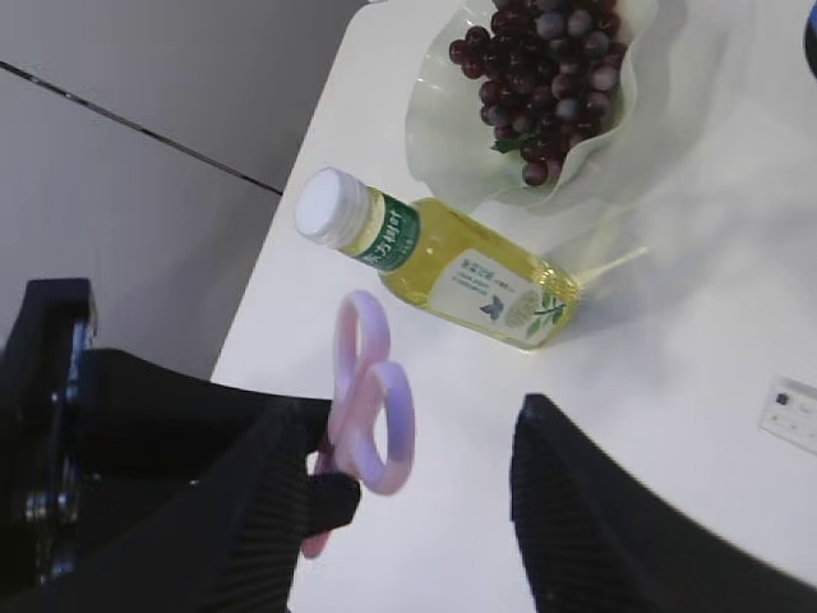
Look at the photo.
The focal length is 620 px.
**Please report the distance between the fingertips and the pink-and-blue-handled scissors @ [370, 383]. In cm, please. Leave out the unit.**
4.1

